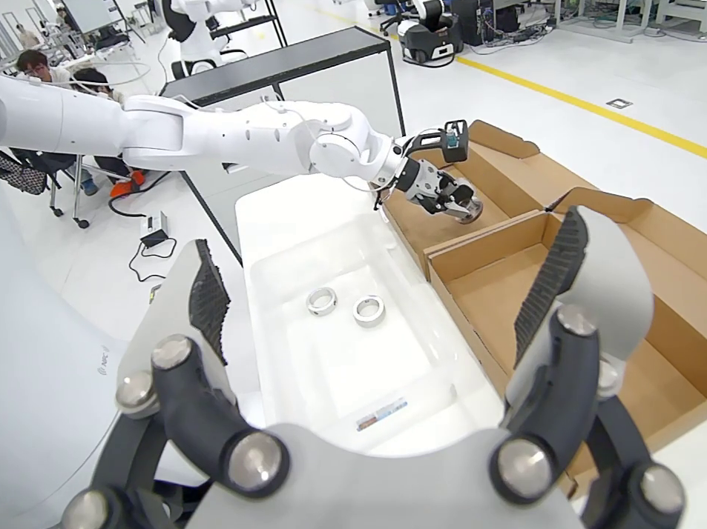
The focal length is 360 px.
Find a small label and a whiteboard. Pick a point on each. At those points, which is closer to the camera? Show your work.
Small label: pixel (393, 407), depth ≈ 44.3 cm
Whiteboard: pixel (93, 7), depth ≈ 405.6 cm
Comparison: 44.3 < 405.6
Closer: small label
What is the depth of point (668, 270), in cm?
56.2
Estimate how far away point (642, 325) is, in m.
0.074
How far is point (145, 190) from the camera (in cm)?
255.6
